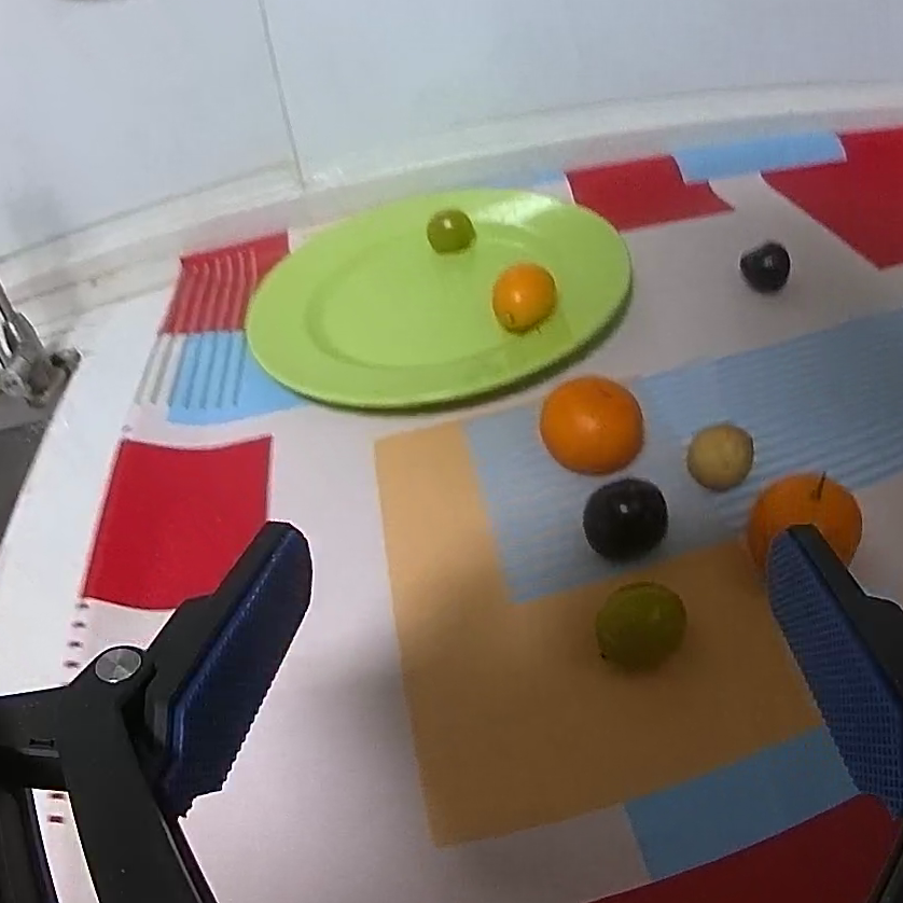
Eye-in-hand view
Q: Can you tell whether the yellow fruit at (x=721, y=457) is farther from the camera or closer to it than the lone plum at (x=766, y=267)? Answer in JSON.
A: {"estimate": "closer"}
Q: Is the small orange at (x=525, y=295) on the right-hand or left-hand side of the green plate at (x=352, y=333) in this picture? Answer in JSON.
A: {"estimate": "right"}
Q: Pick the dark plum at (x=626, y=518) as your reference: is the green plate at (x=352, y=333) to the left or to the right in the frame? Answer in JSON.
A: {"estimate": "left"}
